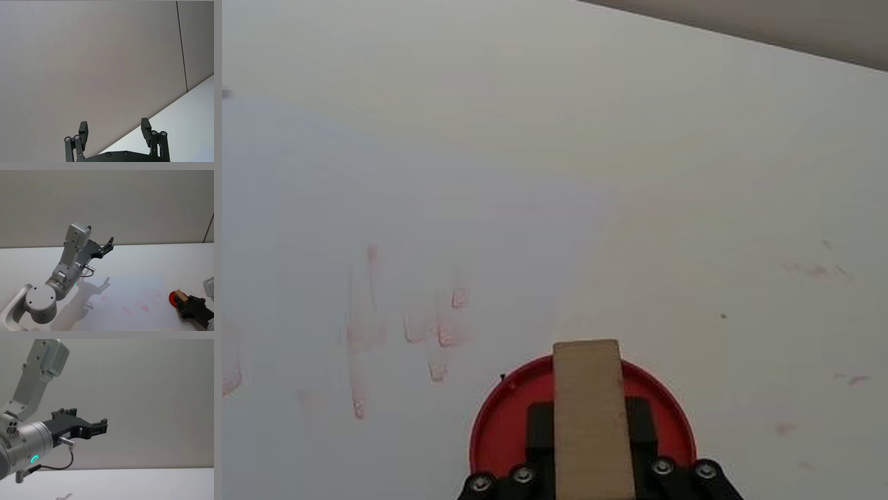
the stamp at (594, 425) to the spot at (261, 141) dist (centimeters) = 22
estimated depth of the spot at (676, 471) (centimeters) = 14
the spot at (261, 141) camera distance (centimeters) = 28
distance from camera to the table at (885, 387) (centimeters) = 20
